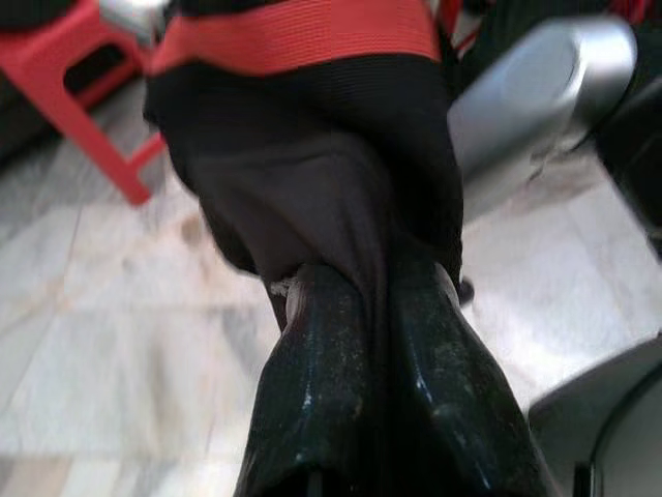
Is point (506, 333) nearer the camera than point (372, 328) is? (yes/no)
no
What depth does the camera see point (85, 127) at?
36.7 inches
Tell me how far into the scene point (574, 45) sits, measured from the camera.
9.9 inches
How far is point (643, 298) from point (90, 345)?
46.0 inches
how far is point (506, 333) from point (372, 328) in real life
32.4 inches
Estimate depth: point (90, 345).
37.6 inches
camera to point (643, 298) distance pls
30.9 inches
Report the depth value at point (78, 221).
43.6 inches
